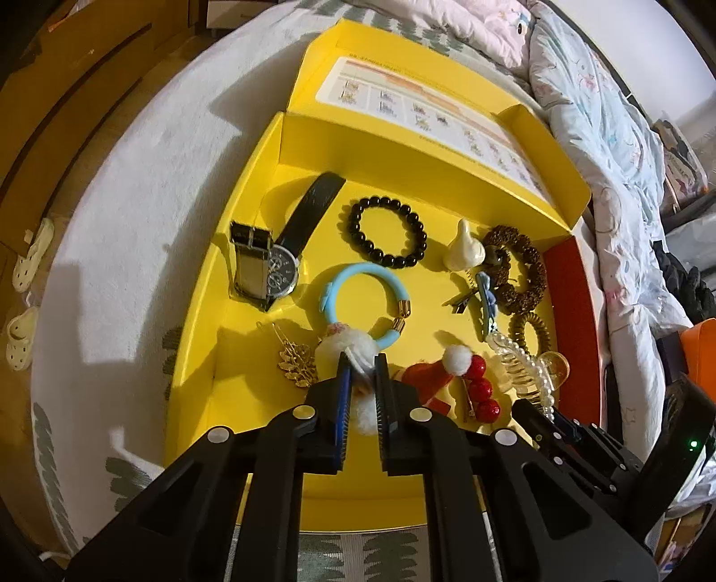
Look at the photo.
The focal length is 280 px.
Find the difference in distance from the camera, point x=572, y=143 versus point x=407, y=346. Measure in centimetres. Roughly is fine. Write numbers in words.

Twenty-one centimetres.

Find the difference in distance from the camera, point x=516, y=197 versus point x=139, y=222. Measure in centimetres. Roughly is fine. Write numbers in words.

Seven centimetres.

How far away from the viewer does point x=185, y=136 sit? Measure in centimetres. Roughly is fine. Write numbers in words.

Nineteen centimetres.

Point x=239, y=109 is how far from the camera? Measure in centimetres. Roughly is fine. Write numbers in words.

Twenty centimetres.

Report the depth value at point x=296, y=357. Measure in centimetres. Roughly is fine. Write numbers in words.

Sixteen centimetres.

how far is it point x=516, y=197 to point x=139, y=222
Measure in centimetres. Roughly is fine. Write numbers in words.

Thirty-three centimetres.

